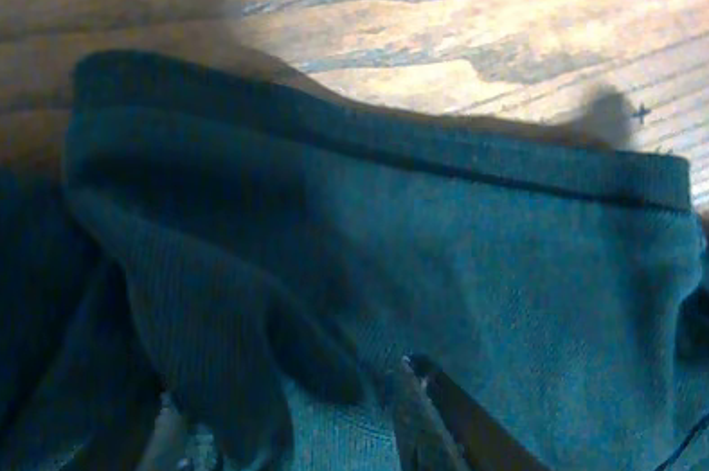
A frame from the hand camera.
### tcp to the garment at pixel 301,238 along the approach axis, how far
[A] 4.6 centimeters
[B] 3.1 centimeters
A

